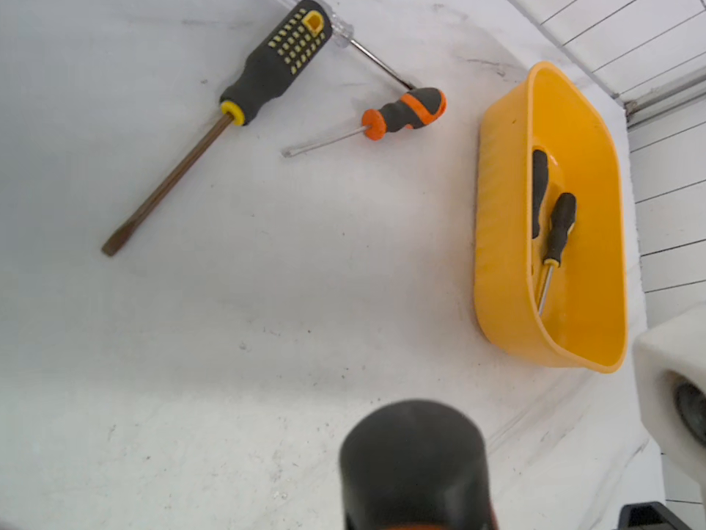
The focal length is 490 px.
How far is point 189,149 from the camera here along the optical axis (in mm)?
282

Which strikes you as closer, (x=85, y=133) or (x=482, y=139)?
(x=85, y=133)

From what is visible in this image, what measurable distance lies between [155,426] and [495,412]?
26.5cm

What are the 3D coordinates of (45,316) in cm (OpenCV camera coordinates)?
(-12.7, 2.2, 22.5)

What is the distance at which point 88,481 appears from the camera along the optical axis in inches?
8.62

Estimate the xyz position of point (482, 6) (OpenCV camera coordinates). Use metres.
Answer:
(0.135, -0.241, 0.510)

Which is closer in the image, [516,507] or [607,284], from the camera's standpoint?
[516,507]

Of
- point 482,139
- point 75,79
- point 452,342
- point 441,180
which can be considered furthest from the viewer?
point 482,139

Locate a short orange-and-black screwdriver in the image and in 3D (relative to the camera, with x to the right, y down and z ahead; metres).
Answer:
(407,109), at (0.043, -0.103, 0.368)

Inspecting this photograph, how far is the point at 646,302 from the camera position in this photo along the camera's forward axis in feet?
2.219

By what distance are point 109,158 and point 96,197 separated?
0.020 m

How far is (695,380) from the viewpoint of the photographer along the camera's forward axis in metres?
0.085

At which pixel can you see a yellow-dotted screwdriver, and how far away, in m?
(276,56), 0.301 m

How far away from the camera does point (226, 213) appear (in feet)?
0.940

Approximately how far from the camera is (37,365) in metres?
0.220

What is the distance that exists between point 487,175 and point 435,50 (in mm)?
112

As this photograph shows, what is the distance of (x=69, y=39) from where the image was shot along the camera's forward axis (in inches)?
10.18

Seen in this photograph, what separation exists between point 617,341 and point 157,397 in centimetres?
37.8

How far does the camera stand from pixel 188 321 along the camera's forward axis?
0.260 m
